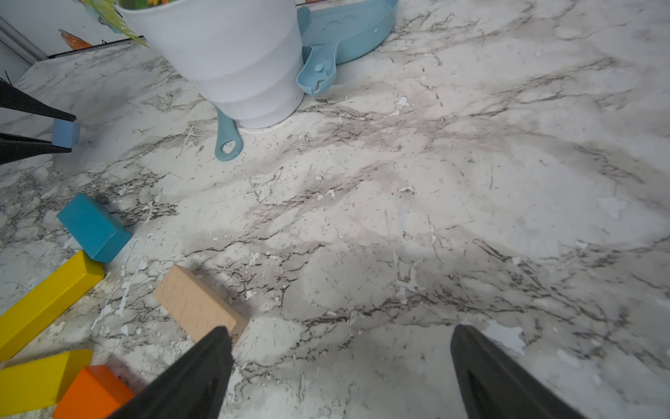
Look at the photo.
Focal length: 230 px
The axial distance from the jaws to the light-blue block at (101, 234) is 11.6 centimeters.
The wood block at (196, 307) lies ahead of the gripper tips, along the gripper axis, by 5.4 centimeters.
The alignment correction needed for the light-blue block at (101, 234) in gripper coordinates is 21.6 centimeters left and 2.7 centimeters down.
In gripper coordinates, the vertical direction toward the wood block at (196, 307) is down.
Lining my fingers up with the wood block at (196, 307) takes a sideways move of 9.9 centimeters left.
